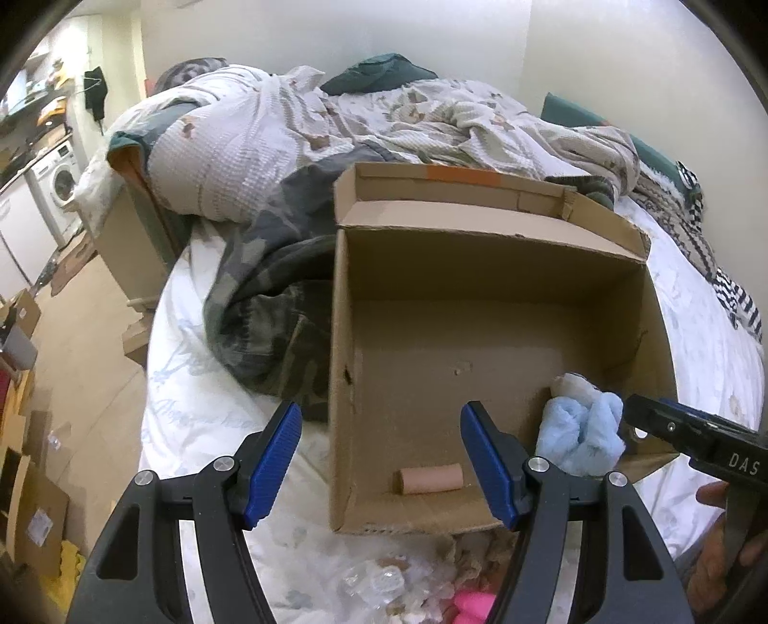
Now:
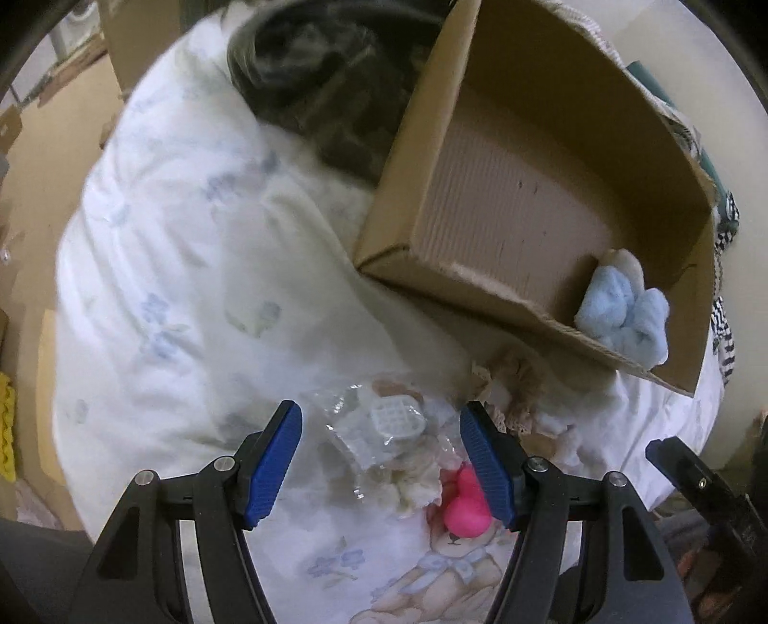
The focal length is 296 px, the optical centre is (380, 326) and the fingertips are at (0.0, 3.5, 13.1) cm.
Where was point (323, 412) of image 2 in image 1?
[347, 582]
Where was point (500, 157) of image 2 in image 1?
[430, 357]
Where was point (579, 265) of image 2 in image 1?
[533, 404]
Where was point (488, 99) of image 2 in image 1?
[405, 304]
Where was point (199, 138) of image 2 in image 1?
[214, 414]
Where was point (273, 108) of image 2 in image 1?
[256, 383]
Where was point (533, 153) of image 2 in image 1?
[462, 330]
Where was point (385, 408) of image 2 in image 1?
[379, 576]
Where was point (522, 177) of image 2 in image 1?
[455, 365]
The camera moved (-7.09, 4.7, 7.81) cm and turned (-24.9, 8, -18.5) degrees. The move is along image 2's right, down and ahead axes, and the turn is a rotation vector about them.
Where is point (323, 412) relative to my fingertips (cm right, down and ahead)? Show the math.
Match in image 1: (347, 582)
Lens distortion: too large to triangulate
Depth ≈ 13.9 cm
Right of the camera ≈ -2.8 cm
Down from the camera ≈ 4.2 cm
Offset = (right, down, depth) - fingertips = (-2.8, 4.2, 13.9) - (0.0, 3.5, 13.1) = (-2.8, 0.7, 0.8) cm
Between the fingers? maybe
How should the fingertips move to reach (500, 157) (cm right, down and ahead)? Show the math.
Match in image 1: (430, 357)
Lens distortion: too large to triangulate
Depth ≈ 17.8 cm
Right of the camera ≈ 8.8 cm
Down from the camera ≈ -12.4 cm
Offset = (right, down, depth) - fingertips = (8.8, -12.4, 17.8) - (0.0, 3.5, 13.1) = (8.8, -15.9, 4.7) cm
Between the fingers? no
